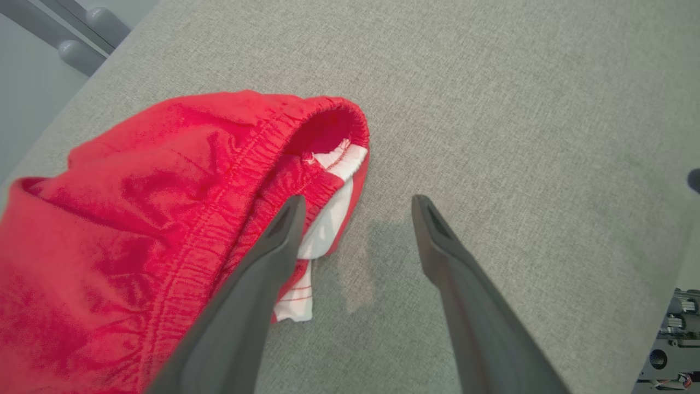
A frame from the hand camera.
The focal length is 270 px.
- front-most of pixel (286, 261), pixel (343, 264): pixel (286, 261)
- front-most of pixel (553, 229), pixel (270, 267): pixel (270, 267)
- front-most of pixel (605, 251), pixel (76, 113): pixel (605, 251)
- pixel (215, 21) z distance from camera (cm): 21.7
